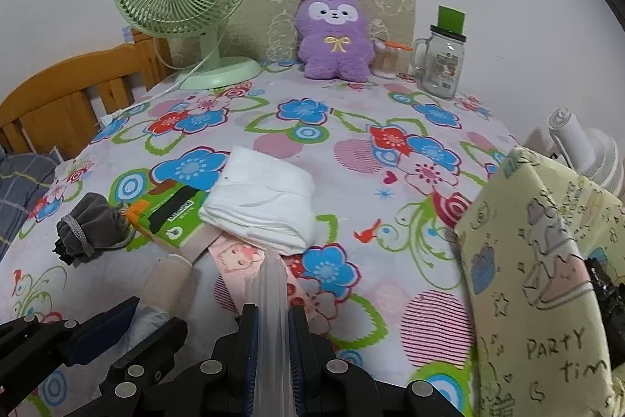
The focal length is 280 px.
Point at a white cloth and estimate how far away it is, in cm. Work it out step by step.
Pixel: (260, 199)
Edge pixels: (219, 178), (314, 225)
Span in the image = √((314 − 219)² + (225 − 178)²) = 106 px
Real span ≈ 7.0 cm
Distance = focal length × real span ÷ span in the image = 280 × 7.0 ÷ 106 = 18.5 cm
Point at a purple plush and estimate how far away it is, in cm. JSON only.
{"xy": [332, 25], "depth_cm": 36.0}
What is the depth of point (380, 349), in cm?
14.6
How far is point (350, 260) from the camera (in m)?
0.186
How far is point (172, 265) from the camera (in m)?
0.155
